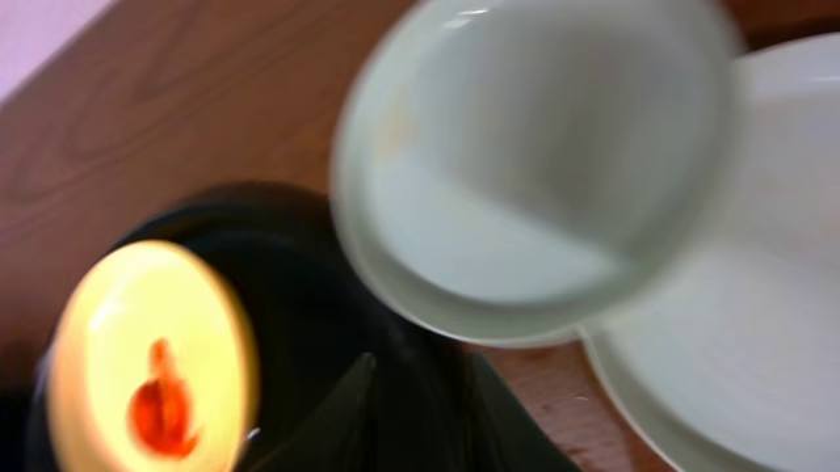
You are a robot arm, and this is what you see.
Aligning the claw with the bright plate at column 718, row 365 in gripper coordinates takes 12.7 centimeters to the right and 5.3 centimeters down.
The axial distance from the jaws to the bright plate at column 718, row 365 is 6.8 centimeters.
